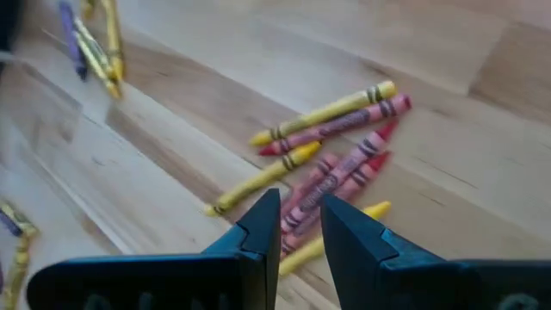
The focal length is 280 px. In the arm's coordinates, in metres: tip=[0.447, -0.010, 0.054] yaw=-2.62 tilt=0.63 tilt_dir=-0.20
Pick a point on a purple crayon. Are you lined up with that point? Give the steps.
Purple crayon: at (67, 17)
Spot straight below the gripper: (346, 192)
Gap right in the picture: about -0.278 m
Gap up in the picture: about 0.165 m
Picture right, in the arm's axes = (cos(yaw), sin(yaw)) = (cos(-2.62), sin(-2.62)) = (-0.867, -0.498)
Picture up, in the arm's axes = (-sin(yaw), cos(yaw)) = (0.498, -0.867)
Move = gap right * picture right + gap up * picture up = -0.278 * (-0.867, -0.498) + 0.165 * (0.498, -0.867) = (0.323, -0.005) m
Goal = tip + move = (0.447, -0.010) + (0.323, -0.005) = (0.770, -0.015) m
Length of the move = sqrt(0.323^2 + (-0.005)^2) = 0.323 m
Lined up (within 0.02 m)? 0.323 >= 0.02, so no
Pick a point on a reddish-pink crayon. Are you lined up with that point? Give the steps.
Reddish-pink crayon: at (391, 108)
Spot straight below the gripper: (346, 192)
Gap right in the picture: about 0.024 m
Gap up in the picture: about 0.046 m
Picture right, in the arm's axes = (cos(yaw), sin(yaw)) = (cos(-2.62), sin(-2.62)) = (-0.867, -0.498)
Picture up, in the arm's axes = (-sin(yaw), cos(yaw)) = (0.498, -0.867)
Move = gap right * picture right + gap up * picture up = 0.024 * (-0.867, -0.498) + 0.046 * (0.498, -0.867) = (0.002, -0.052) m
Goal = tip + move = (0.447, -0.010) + (0.002, -0.052) = (0.449, -0.062) m
Length of the move = sqrt(0.002^2 + (-0.052)^2) = 0.052 m
Lined up (within 0.02 m)? 0.052 >= 0.02, so no
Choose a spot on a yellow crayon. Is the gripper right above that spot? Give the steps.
Yellow crayon: at (297, 158)
Spot straight below the gripper: (346, 192)
Gap right in the picture: about -0.029 m
Gap up in the picture: about 0.020 m
Picture right, in the arm's axes = (cos(yaw), sin(yaw)) = (cos(-2.62), sin(-2.62)) = (-0.867, -0.498)
Picture up, in the arm's axes = (-sin(yaw), cos(yaw)) = (0.498, -0.867)
Move = gap right * picture right + gap up * picture up = -0.029 * (-0.867, -0.498) + 0.020 * (0.498, -0.867) = (0.035, -0.003) m
Goal = tip + move = (0.447, -0.010) + (0.035, -0.003) = (0.482, -0.013) m
Length of the move = sqrt(0.035^2 + (-0.003)^2) = 0.035 m
Lined up (within 0.02 m)? 0.035 >= 0.02, so no
